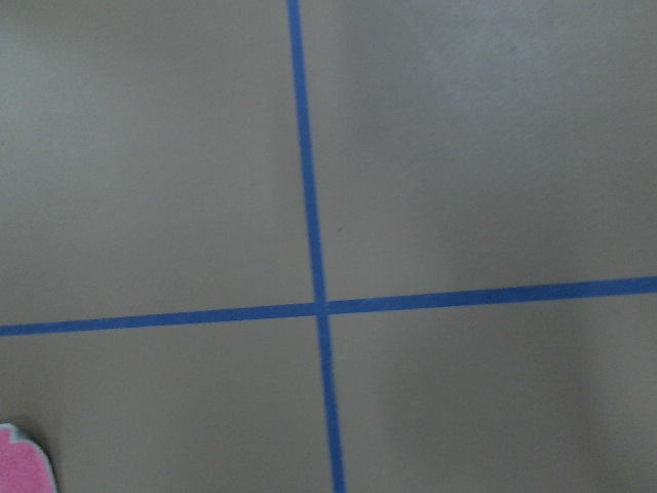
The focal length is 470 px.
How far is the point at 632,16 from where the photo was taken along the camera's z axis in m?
0.294

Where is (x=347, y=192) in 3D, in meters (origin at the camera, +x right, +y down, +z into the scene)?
(0.014, -0.039, 0.350)

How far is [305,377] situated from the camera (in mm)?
352

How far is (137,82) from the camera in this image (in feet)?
1.383

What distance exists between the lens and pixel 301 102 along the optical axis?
36.6 centimetres

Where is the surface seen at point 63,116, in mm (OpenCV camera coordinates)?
(-252, -122, 449)

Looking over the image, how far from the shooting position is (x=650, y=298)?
0.284m

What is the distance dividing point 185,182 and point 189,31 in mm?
131

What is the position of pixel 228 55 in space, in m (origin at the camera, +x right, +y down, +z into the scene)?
(-0.083, -0.156, 0.391)

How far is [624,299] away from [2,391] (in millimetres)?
534

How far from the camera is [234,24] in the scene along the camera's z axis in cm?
39.1

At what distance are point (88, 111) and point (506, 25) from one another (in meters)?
0.364

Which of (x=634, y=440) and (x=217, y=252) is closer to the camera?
(x=634, y=440)

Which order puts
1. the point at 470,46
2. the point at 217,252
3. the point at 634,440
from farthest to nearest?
the point at 217,252 → the point at 470,46 → the point at 634,440

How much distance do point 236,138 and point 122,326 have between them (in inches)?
7.51

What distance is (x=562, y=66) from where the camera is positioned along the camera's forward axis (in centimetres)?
30.6

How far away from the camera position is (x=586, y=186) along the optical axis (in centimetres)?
29.8

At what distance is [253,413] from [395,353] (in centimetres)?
12.3

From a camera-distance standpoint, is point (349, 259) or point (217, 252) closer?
point (349, 259)

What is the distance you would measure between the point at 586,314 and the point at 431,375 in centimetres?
10.5

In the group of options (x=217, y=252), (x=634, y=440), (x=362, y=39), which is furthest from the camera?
(x=217, y=252)

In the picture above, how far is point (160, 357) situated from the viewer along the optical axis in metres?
0.396

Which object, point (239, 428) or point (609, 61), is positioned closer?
point (609, 61)
